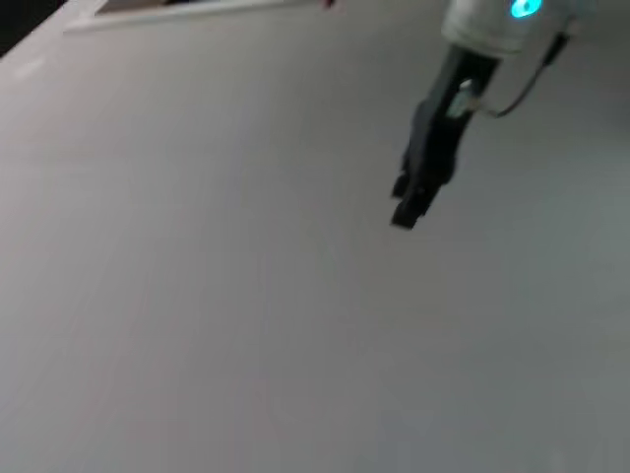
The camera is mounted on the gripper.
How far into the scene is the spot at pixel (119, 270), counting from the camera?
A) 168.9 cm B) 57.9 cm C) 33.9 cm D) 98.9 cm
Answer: B
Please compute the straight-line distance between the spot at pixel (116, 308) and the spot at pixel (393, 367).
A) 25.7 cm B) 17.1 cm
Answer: A
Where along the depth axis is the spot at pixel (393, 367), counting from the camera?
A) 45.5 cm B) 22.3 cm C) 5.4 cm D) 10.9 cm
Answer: A
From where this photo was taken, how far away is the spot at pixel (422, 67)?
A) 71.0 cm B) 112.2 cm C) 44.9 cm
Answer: A
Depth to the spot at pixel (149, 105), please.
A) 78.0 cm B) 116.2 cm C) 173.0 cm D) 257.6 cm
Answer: A
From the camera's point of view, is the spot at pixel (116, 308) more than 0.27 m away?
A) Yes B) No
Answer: A
